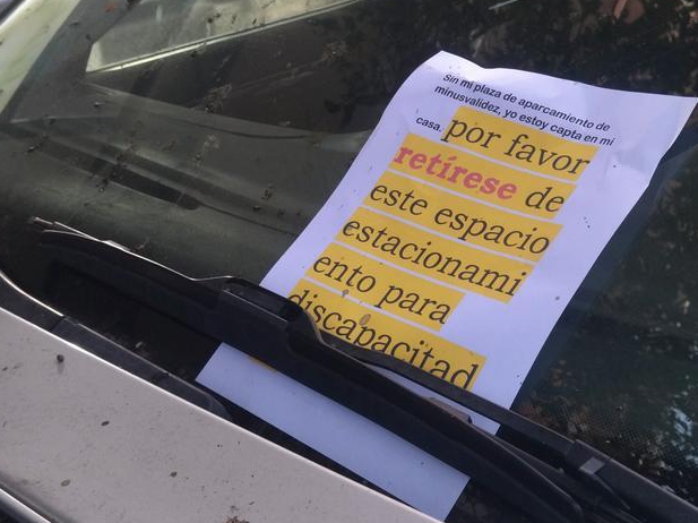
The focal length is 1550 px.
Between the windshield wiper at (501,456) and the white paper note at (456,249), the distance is 14.1 cm.
